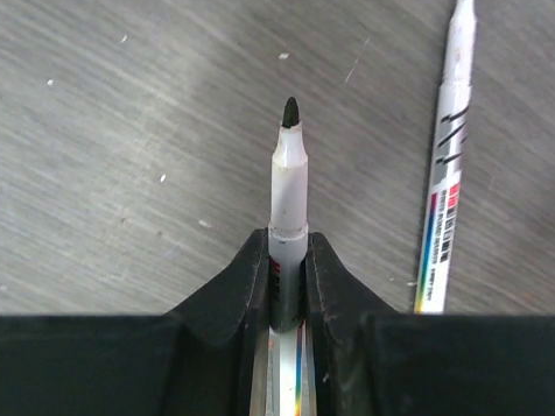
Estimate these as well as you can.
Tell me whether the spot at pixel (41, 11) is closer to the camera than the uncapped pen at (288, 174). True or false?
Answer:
False
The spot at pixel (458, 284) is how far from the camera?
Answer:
About 0.183 m
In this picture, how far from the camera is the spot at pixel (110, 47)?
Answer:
About 0.141 m
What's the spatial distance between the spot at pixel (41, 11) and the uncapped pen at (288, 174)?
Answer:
About 0.092 m
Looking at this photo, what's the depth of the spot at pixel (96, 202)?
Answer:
About 0.159 m
